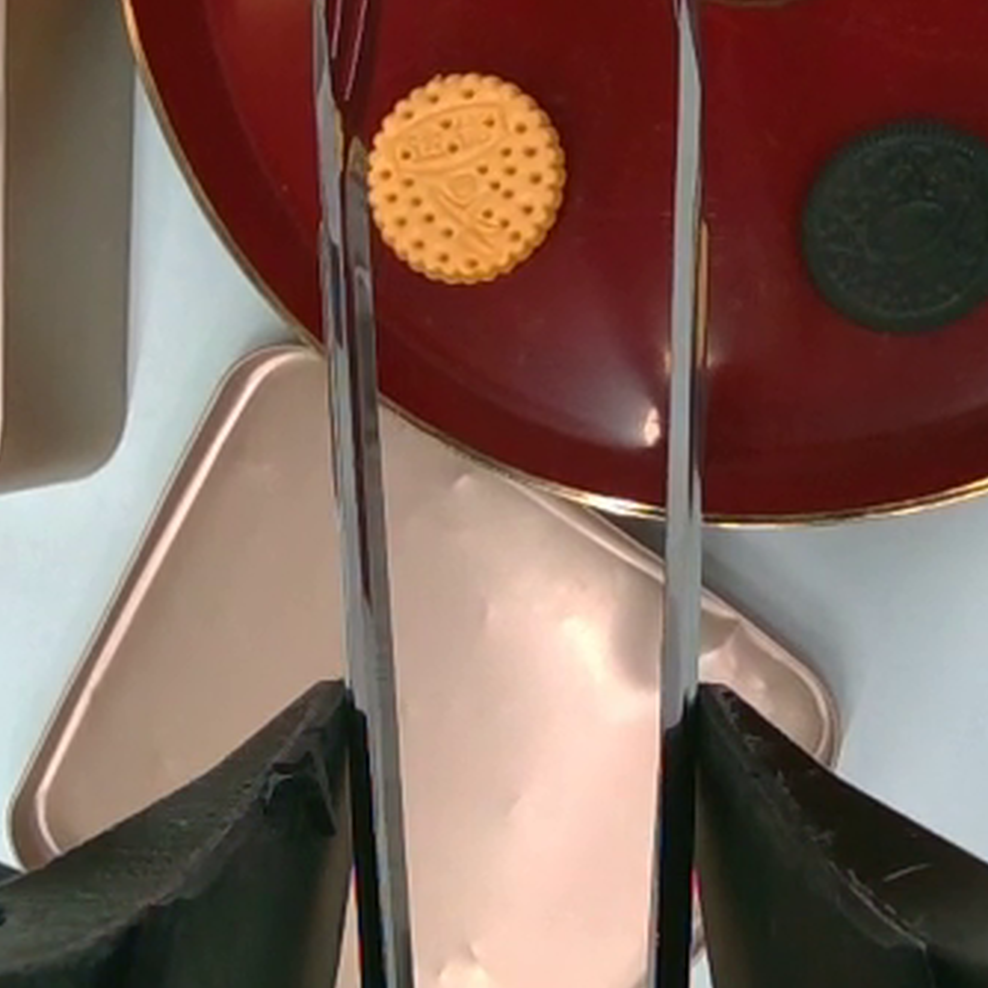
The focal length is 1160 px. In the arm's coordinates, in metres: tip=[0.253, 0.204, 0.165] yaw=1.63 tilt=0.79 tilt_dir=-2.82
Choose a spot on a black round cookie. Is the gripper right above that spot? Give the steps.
Black round cookie: at (915, 214)
Spot straight below the gripper: (664, 570)
Error right in the image: about 0.054 m
Error up in the image: about 0.079 m
Image right, in the arm's axes = (cos(yaw), sin(yaw)) = (cos(1.63), sin(1.63)) = (-0.059, 0.998)
Image up, in the arm's axes = (-sin(yaw), cos(yaw)) = (-0.998, -0.059)
Move = error right * image right + error up * image up = 0.054 * (-0.059, 0.998) + 0.079 * (-0.998, -0.059) = (-0.082, 0.049) m
Goal = tip + move = (0.253, 0.204) + (-0.082, 0.049) = (0.171, 0.253) m
Distance to move = sqrt((-0.082)^2 + 0.049^2) = 0.096 m
Lined up (within 0.02 m)? 0.096 >= 0.02, so no
